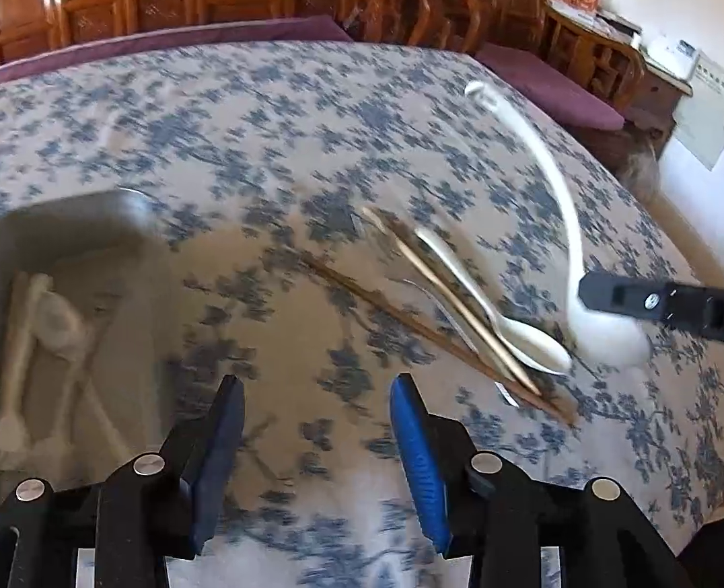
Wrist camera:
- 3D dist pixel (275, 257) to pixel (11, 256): 19 centimeters.
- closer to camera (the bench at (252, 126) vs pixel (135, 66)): The bench at (252, 126).
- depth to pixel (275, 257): 28 centimeters.
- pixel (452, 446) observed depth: 9 centimeters.
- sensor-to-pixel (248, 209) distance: 31 centimeters.
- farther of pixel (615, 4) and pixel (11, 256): Pixel (615, 4).
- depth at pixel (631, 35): 129 centimeters.
